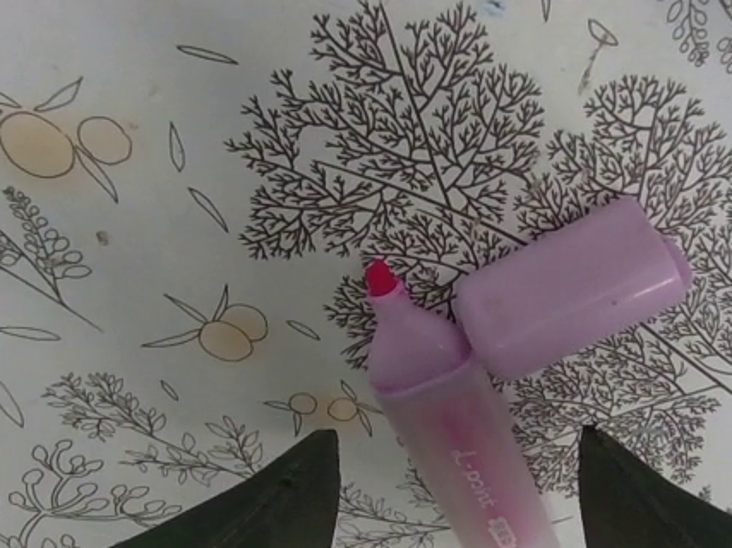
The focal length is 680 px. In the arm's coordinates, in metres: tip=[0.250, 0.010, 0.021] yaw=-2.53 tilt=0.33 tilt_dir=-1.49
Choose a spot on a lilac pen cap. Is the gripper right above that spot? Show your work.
Lilac pen cap: pixel (604, 274)
Where the gripper would land: (458, 441)
Gap right in the picture ≈ 0.025 m
Gap up in the picture ≈ 0.043 m
Picture right, in the arm's axes = (cos(yaw), sin(yaw)) = (cos(-2.53), sin(-2.53)) = (-0.819, -0.574)
Picture up, in the arm's axes = (-sin(yaw), cos(yaw)) = (0.574, -0.819)
Move = gap right × picture right + gap up × picture up = 0.025 × (-0.819, -0.574) + 0.043 × (0.574, -0.819) = (0.004, -0.050) m
Target = tip + move = (0.250, 0.010) + (0.004, -0.050) = (0.254, -0.040) m
Distance to move = √(0.004² + (-0.050)²) = 0.050 m
Lined up (within 0.02 m)? 0.050 ≥ 0.02, so no
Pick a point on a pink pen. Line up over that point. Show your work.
Pink pen: pixel (448, 415)
Where the gripper would land: (458, 441)
Gap right in the picture ≈ -0.003 m
Gap up in the picture ≈ 0.010 m
Picture right, in the arm's axes = (cos(yaw), sin(yaw)) = (cos(-2.53), sin(-2.53)) = (-0.819, -0.574)
Picture up, in the arm's axes = (-sin(yaw), cos(yaw)) = (0.574, -0.819)
Move = gap right × picture right + gap up × picture up = -0.003 × (-0.819, -0.574) + 0.010 × (0.574, -0.819) = (0.008, -0.006) m
Target = tip + move = (0.250, 0.010) + (0.008, -0.006) = (0.258, 0.004) m
Distance to move = √(0.008² + (-0.006)²) = 0.010 m
Already lined up (within 0.02 m)? 0.010 < 0.02, so yes
